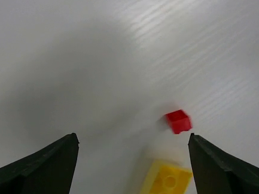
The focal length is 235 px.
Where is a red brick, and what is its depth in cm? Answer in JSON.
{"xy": [178, 120], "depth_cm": 18.2}
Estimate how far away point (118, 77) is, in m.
0.19
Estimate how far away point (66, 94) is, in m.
0.19
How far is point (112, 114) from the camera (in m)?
0.20
